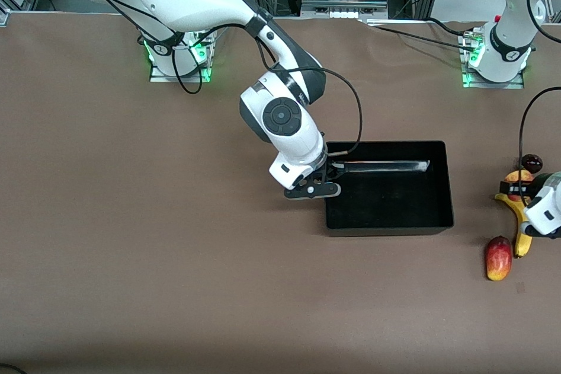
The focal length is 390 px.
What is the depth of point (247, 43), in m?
1.311
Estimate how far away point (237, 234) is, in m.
1.103
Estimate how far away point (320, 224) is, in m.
1.101
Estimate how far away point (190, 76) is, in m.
1.276
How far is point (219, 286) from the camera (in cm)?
104.7
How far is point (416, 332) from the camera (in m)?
1.008
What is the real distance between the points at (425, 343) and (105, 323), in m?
0.838
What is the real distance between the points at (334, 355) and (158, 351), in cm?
45.2
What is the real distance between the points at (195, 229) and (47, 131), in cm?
59.3
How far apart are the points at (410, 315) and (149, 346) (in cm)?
68.3
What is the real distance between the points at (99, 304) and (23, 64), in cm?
87.3
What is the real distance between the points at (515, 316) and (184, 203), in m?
0.968
